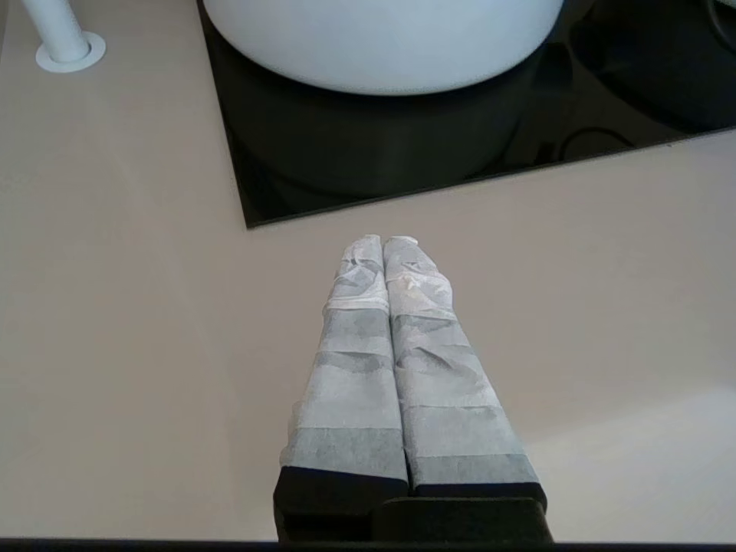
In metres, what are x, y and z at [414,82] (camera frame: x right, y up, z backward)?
(0.035, 0.151, -0.393)

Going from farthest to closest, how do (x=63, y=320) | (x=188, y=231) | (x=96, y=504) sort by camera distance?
(x=188, y=231), (x=63, y=320), (x=96, y=504)

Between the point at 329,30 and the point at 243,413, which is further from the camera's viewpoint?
the point at 329,30

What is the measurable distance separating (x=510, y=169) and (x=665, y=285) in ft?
0.417

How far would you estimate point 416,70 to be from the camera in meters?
0.384

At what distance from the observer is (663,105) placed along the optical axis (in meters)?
0.419

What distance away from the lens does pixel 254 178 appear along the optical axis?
13.45 inches

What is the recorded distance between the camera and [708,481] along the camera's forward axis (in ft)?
0.856

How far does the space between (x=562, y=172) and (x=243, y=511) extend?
0.308 metres

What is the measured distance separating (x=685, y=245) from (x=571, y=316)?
0.351 feet

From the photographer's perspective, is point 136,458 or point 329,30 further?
point 329,30

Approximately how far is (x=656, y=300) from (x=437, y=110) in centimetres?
20.7

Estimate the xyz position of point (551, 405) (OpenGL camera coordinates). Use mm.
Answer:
(99, -71, -275)

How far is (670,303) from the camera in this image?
31.8 cm

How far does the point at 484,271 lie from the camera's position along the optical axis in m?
0.318

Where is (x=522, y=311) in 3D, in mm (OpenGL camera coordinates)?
(92, -22, -305)

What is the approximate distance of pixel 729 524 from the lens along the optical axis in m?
0.251

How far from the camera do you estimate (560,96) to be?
16.33 inches

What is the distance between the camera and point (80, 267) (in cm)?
29.1

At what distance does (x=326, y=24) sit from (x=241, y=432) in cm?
27.9

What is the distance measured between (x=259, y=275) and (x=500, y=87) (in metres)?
0.261

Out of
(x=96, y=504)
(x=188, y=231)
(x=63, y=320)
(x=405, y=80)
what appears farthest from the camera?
(x=405, y=80)

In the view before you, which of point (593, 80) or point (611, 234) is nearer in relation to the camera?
point (611, 234)
